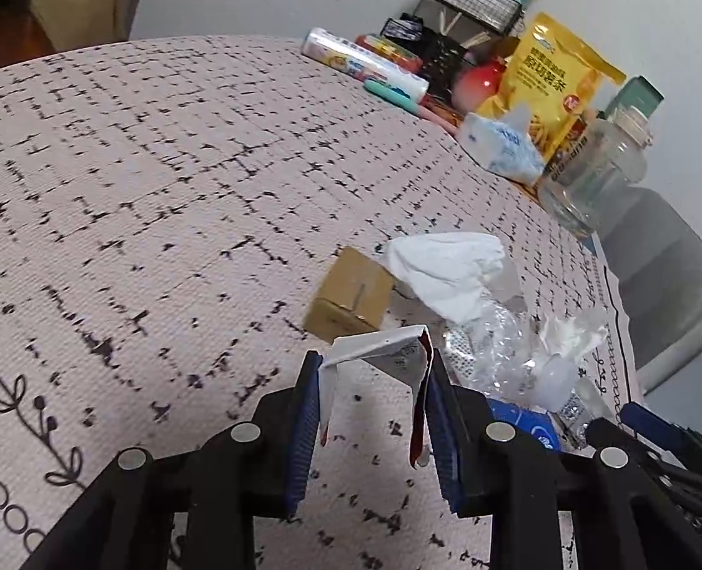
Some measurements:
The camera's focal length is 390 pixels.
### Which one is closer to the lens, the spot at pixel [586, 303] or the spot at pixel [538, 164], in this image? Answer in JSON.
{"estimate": "spot at pixel [586, 303]"}

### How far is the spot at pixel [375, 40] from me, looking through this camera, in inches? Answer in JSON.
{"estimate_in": 21.2}

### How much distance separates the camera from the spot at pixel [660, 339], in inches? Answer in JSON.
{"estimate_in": 22.5}

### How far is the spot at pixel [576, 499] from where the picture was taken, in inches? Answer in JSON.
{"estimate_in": 2.5}

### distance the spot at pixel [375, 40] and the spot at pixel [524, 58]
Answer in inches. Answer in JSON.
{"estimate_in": 11.2}

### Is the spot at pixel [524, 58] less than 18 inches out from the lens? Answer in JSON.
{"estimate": false}

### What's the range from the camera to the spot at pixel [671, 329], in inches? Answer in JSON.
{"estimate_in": 22.0}

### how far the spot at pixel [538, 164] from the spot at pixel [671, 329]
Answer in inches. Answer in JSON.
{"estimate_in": 17.2}

